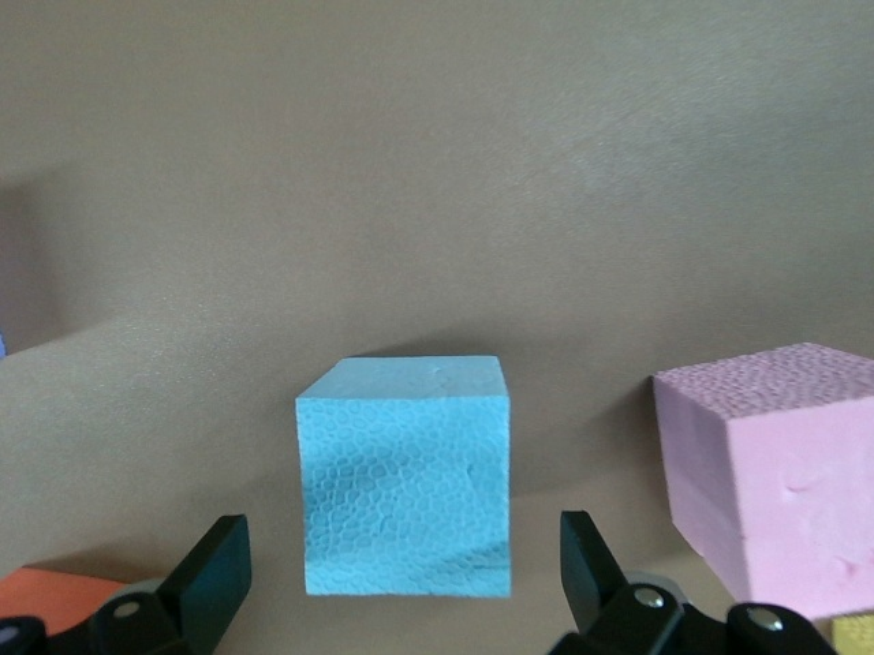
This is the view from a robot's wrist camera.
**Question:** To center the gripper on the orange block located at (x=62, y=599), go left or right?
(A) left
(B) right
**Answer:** (A)

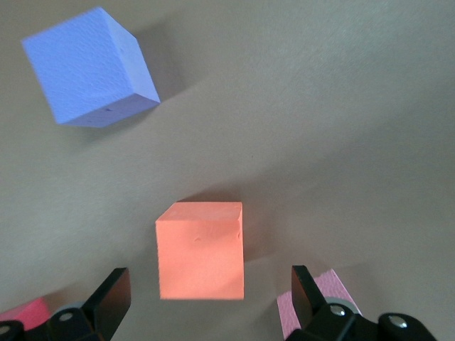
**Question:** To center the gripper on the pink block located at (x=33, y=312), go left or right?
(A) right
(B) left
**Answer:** (B)

